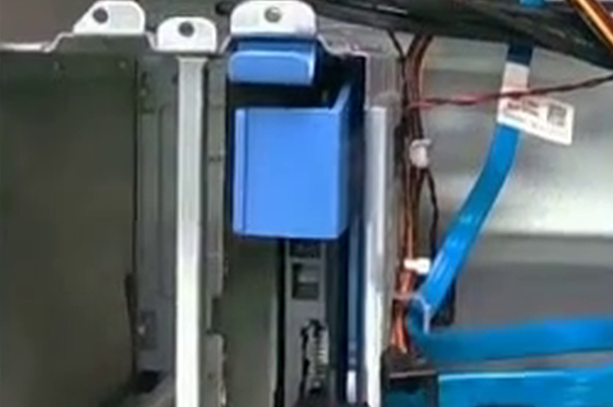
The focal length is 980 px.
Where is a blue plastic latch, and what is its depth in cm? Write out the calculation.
Position in the image: (288, 150)
Edge pixels: (287, 239), (292, 109)
Apparent size = √((292 − 287)² + (239 − 109)²) = 130 px
Real size ≈ 2.6 cm
Distance from the camera = focal length × real size ÷ apparent size = 980 × 2.6 ÷ 130 = 19.6 cm
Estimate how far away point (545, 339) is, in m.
0.234
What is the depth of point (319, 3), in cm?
27.8
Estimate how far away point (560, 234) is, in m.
0.349
